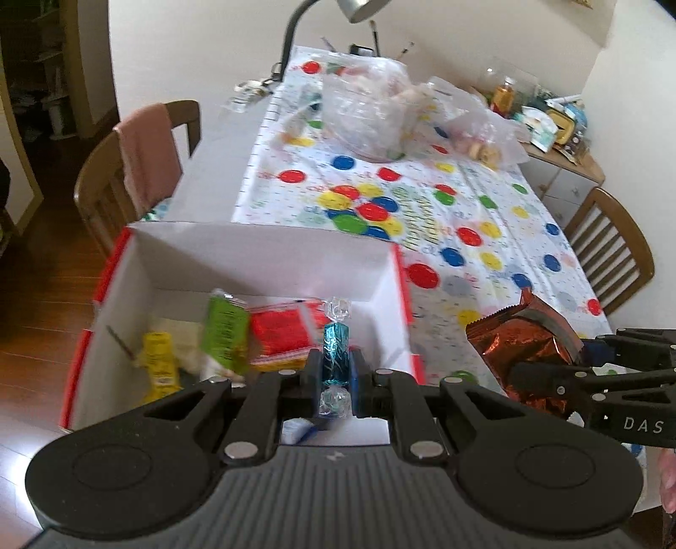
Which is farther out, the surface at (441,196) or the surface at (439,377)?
surface at (441,196)
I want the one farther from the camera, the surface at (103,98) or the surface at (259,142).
surface at (103,98)
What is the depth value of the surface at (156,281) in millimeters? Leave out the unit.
333
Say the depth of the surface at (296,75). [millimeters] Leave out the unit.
722
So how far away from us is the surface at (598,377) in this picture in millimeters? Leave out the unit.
116
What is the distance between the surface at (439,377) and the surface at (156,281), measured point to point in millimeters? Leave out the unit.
351
